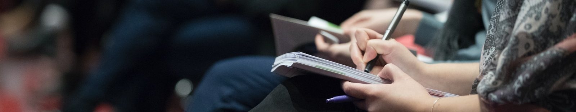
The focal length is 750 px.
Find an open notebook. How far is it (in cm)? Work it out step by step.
Location: (330, 69)
Endpoints: (275, 60), (456, 95)
Span in pixels = √((456 − 275)² + (95 − 60)²) = 184 px
Real span ≈ 25.0 cm
Distance = focal length × real span ÷ span in pixels = 750 × 25.0 ÷ 184 = 101.9 cm
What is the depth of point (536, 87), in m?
0.889
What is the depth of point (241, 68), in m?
1.308
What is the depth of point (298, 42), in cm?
137.6
